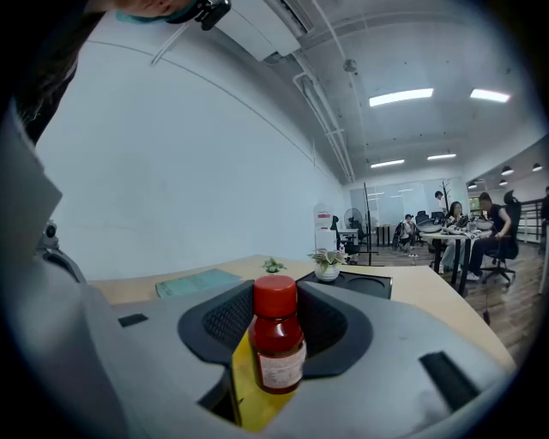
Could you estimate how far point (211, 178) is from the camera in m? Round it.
0.8 metres
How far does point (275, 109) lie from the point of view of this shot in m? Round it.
1.6 metres
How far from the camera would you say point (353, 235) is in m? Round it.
2.9 metres
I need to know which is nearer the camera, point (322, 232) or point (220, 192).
point (220, 192)
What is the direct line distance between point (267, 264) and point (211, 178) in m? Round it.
0.7 metres
